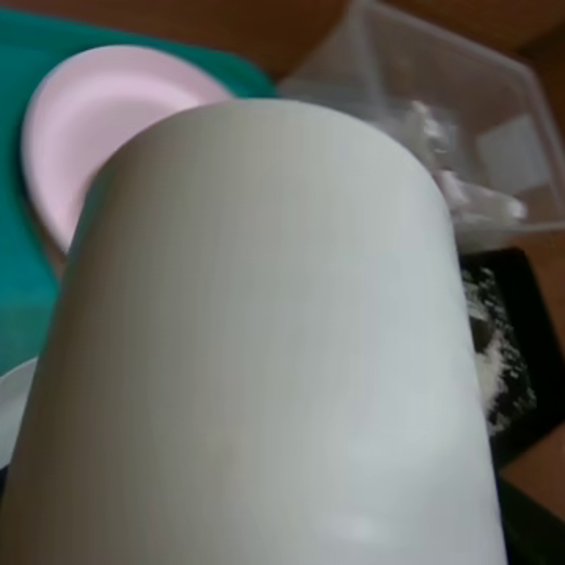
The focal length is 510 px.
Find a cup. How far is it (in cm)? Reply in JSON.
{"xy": [264, 346], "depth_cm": 6.1}
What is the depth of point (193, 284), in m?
0.07
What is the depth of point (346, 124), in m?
0.08
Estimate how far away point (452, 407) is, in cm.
6.8
